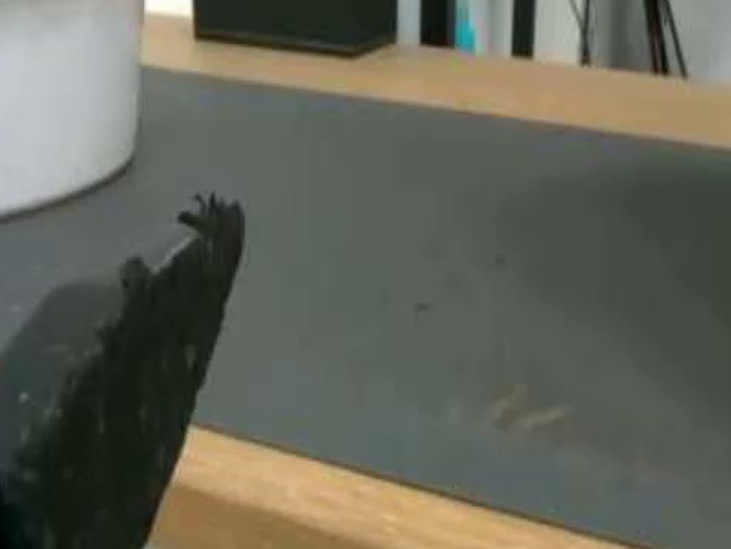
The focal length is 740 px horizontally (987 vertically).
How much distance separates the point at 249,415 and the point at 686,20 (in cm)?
297.5

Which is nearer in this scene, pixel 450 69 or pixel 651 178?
pixel 651 178

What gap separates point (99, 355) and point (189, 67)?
2.353 feet

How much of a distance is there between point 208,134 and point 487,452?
373mm

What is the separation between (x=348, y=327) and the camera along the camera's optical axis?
1.106 feet

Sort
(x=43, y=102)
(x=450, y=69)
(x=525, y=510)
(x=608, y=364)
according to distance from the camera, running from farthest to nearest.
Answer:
(x=450, y=69)
(x=43, y=102)
(x=608, y=364)
(x=525, y=510)

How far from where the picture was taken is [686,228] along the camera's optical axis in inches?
16.29

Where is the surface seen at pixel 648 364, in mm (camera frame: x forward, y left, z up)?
(301, -120, -29)

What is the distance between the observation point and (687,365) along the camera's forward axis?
0.983ft

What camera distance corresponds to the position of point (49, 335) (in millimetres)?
94

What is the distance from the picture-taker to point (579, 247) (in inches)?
15.64

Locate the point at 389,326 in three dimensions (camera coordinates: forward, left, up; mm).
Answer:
(335, -12, -17)

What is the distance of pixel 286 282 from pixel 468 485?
0.499 ft

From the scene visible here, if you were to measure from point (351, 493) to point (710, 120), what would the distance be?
0.493 m

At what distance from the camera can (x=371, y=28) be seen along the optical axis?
0.845 m

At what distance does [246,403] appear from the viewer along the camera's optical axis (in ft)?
0.969

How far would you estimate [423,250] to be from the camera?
1.311 ft

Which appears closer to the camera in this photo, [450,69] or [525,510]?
[525,510]

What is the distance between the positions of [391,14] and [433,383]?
2.112 ft

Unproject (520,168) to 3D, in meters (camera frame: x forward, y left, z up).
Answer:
(0.504, -0.108, 0.056)

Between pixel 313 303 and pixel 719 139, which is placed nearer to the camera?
pixel 313 303

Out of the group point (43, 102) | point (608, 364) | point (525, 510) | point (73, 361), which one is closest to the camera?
point (73, 361)

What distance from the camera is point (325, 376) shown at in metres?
0.307
